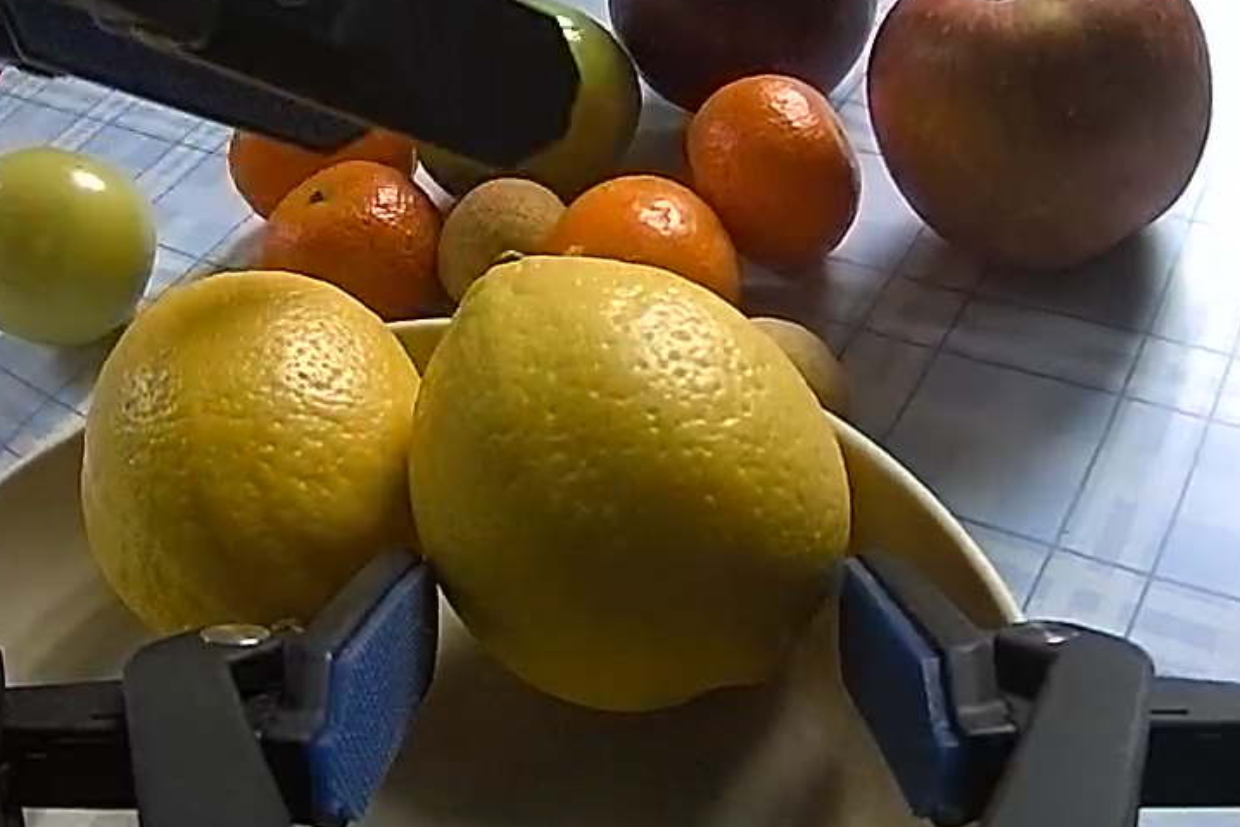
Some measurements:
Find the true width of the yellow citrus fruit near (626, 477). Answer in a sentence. The span of the yellow citrus fruit near (626, 477) from edge to edge is 5.1 centimeters.
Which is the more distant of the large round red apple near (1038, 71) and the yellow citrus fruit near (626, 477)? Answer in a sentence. Comparing the yellow citrus fruit near (626, 477) and the large round red apple near (1038, 71), the more distant object is the large round red apple.
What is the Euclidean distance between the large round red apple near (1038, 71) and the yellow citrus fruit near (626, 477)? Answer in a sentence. The direct distance between the large round red apple near (1038, 71) and the yellow citrus fruit near (626, 477) works out to 11.6 centimeters.
